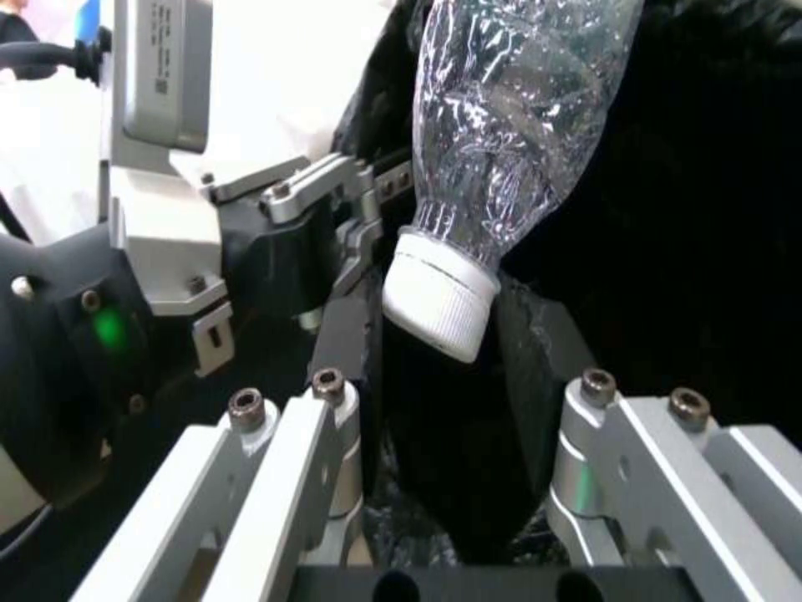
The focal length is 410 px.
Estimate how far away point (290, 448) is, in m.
0.07
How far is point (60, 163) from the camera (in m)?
0.36
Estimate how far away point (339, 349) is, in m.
0.10
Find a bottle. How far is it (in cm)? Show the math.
Location: (516, 84)
Opposite edges: (413, 142), (573, 186)
Size in pixels = √((573 - 413)² + (186 - 142)²) = 166 px
True size ≈ 5.1 cm
Depth = focal length × true size / size in pixels = 410 × 5.1 / 166 = 12.6 cm
